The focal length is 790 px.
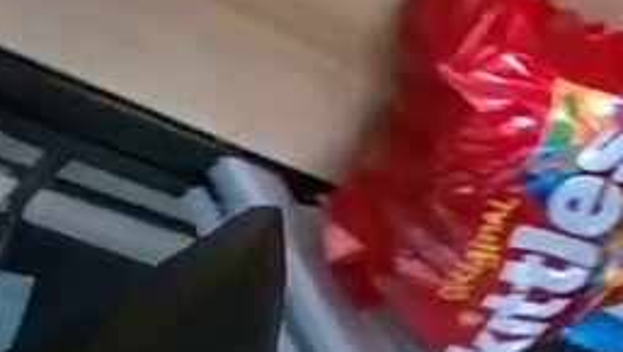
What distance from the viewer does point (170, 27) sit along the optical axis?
0.107 m

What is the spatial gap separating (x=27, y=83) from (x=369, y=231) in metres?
0.055

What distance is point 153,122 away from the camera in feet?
0.412

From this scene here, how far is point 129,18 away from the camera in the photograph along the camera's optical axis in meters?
0.107

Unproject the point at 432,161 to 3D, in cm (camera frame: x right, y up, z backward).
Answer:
(1.7, 0.2, -11.1)

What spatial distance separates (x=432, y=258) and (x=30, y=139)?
0.219ft

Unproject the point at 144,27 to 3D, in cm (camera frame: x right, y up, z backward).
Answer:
(-2.2, 2.0, -10.8)

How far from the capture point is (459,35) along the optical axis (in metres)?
0.096

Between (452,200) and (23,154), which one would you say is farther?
(23,154)

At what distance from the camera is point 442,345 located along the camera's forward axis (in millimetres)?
130

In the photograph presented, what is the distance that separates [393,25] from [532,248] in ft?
0.133

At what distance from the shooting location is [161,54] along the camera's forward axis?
0.369 feet

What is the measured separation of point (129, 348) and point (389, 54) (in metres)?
0.054

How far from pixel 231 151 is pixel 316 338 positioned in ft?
0.112

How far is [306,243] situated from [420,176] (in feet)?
0.092

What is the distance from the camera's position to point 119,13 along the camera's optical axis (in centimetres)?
10.6

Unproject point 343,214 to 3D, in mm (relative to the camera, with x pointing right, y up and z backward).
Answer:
(5, -6, -127)

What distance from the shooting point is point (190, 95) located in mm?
120

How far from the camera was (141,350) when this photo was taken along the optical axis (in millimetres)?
70
